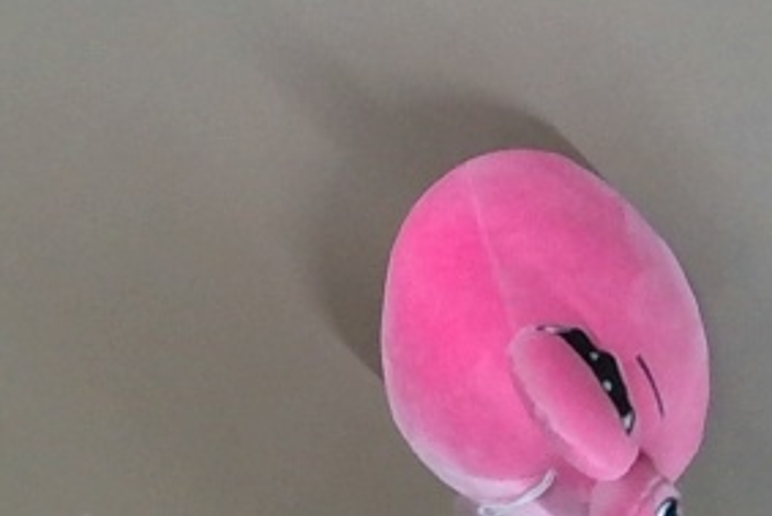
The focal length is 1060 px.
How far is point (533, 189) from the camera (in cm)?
47.4
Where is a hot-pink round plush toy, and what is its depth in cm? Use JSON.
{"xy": [544, 328], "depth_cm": 40.8}
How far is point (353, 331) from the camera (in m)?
0.574
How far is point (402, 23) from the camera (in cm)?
52.3
